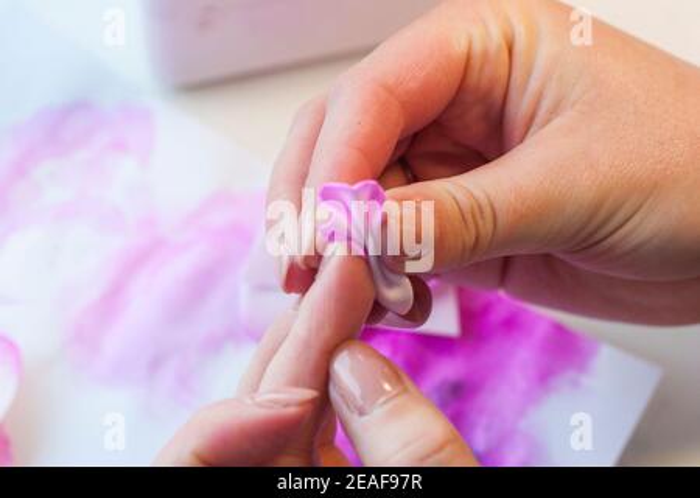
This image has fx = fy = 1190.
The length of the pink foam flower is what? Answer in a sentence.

I'd put the pink foam flower at 33 millimetres.

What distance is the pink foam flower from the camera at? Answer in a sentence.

I'd say 269 millimetres.

